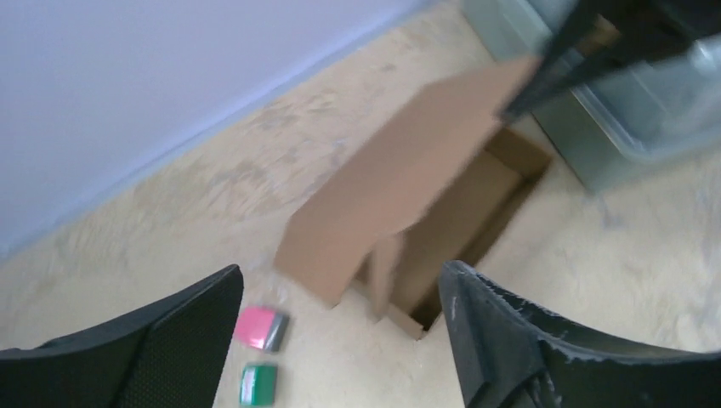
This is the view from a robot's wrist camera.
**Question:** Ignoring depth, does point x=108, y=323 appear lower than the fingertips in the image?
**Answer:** Yes.

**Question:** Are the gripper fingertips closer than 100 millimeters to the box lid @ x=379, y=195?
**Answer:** No.

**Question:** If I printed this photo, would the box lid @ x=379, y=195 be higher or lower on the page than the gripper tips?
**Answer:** Higher.

